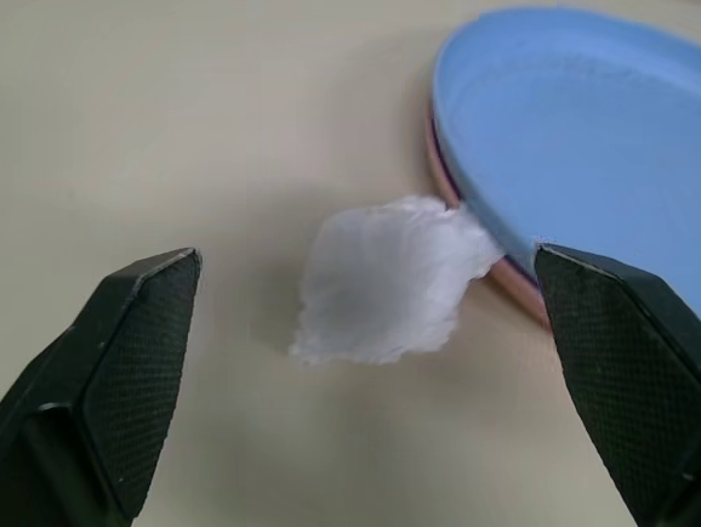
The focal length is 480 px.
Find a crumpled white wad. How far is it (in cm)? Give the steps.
Location: (391, 277)
Edges: (395, 361), (398, 200)
Apparent span = sqrt((398 - 395)**2 + (361 - 200)**2) = 161 px
Actual span ~ 5.0 cm
Distance = focal length * actual span / apparent span = 480 * 5.0 / 161 = 14.9 cm
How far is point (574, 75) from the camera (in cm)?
26.4
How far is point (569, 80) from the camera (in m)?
0.262
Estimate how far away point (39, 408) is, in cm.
5.6
